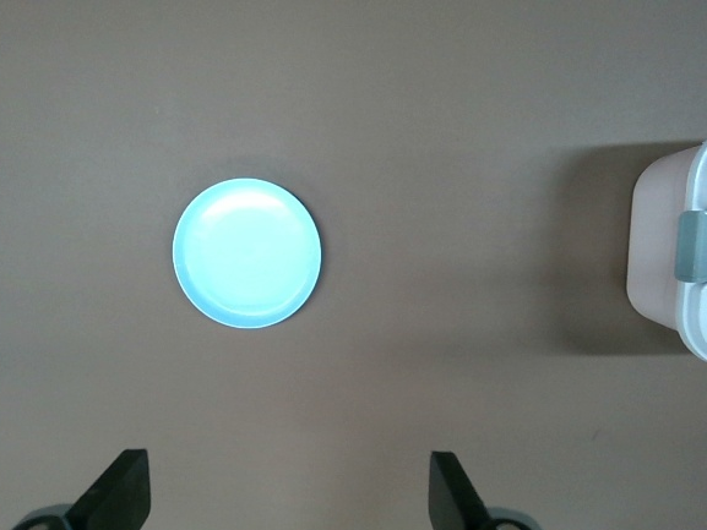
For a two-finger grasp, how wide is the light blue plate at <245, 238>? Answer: 18.4 centimetres
